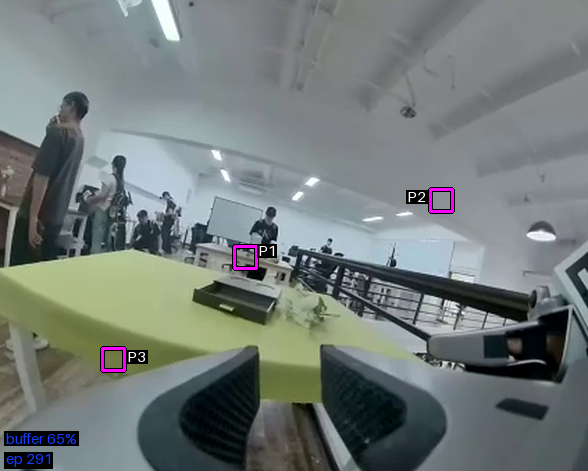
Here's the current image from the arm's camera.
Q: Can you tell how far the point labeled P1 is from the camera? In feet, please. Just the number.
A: 8.0
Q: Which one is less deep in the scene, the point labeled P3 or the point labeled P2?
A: point labeled P3
